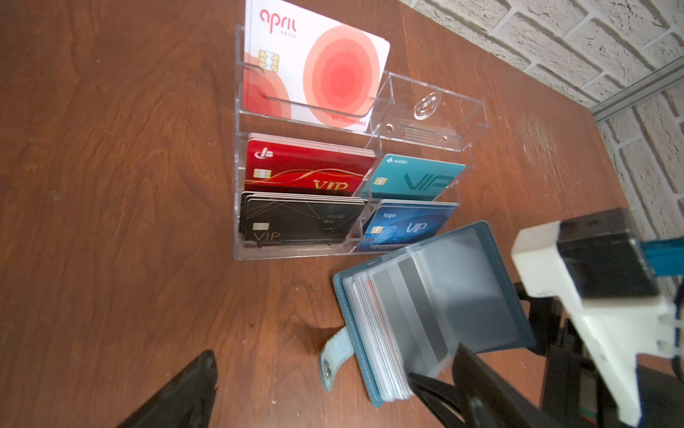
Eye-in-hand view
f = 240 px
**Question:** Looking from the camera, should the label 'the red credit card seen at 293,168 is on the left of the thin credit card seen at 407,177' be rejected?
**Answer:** No.

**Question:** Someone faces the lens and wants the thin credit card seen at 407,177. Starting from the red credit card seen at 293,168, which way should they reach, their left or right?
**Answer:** Left.

